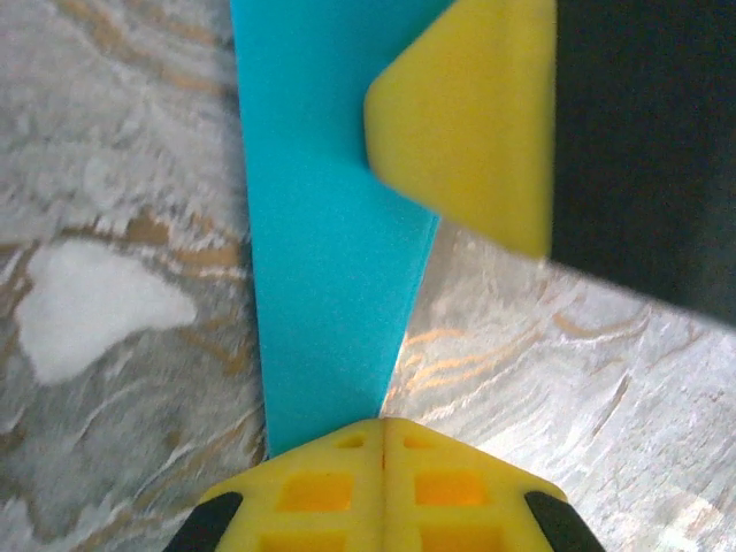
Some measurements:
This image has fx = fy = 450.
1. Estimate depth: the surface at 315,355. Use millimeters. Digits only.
80
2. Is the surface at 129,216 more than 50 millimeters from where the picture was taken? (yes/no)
yes
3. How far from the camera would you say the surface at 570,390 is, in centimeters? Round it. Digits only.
13
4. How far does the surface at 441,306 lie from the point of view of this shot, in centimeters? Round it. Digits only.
10
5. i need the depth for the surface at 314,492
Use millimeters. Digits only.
71
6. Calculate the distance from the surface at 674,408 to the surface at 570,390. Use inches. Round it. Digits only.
3
